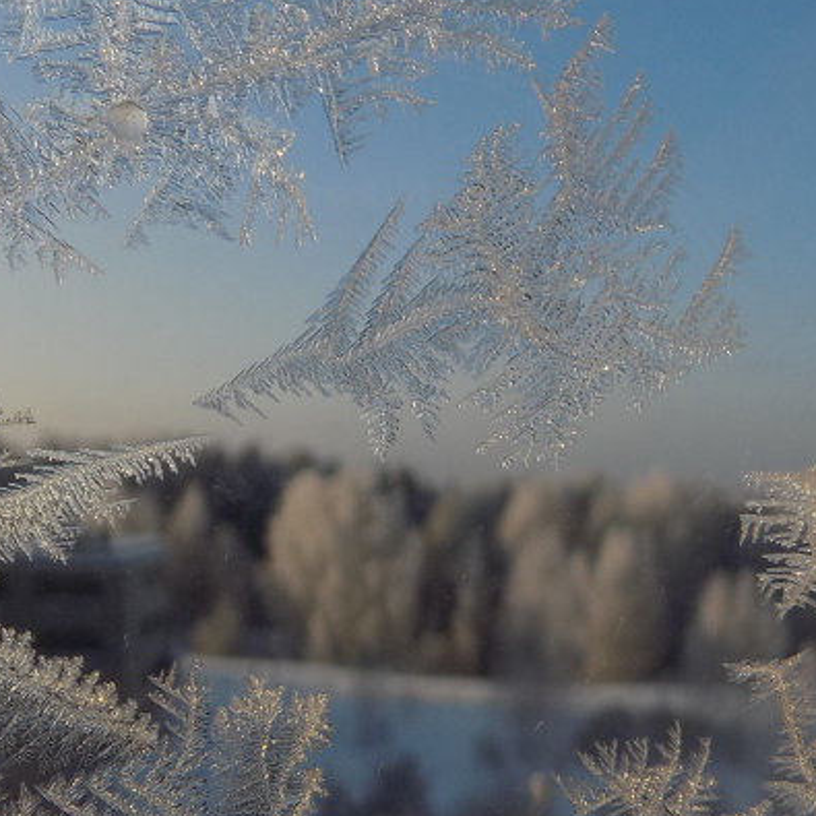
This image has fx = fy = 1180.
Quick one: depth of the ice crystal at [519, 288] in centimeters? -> About 9.2 cm.
